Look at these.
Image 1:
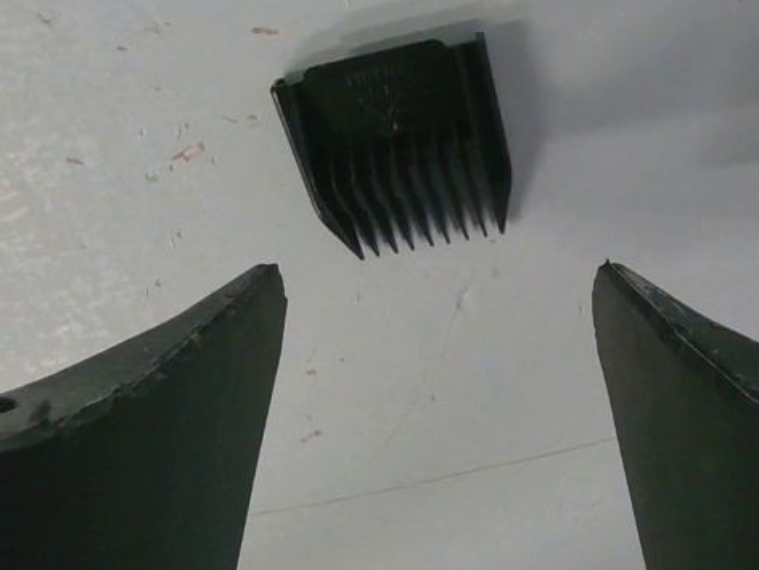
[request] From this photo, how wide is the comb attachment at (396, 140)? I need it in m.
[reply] Roughly 0.049 m.
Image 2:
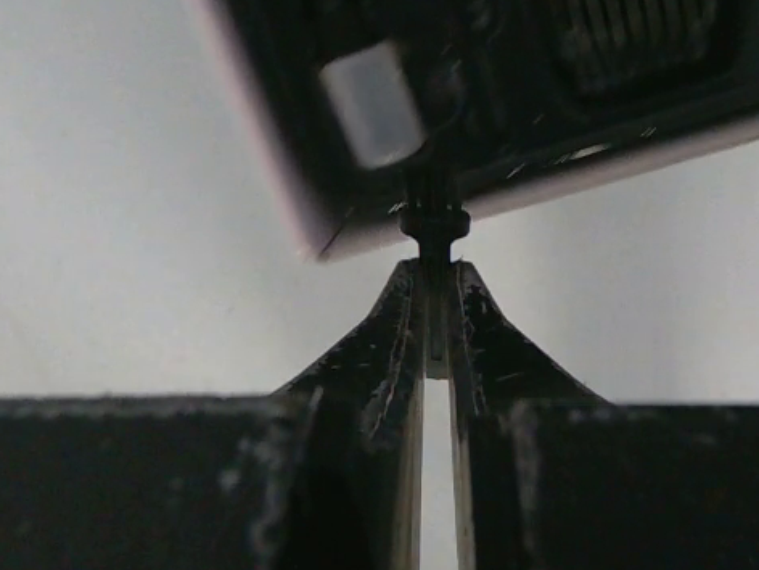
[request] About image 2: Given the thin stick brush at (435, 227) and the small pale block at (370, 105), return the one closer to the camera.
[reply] Looks like the thin stick brush.
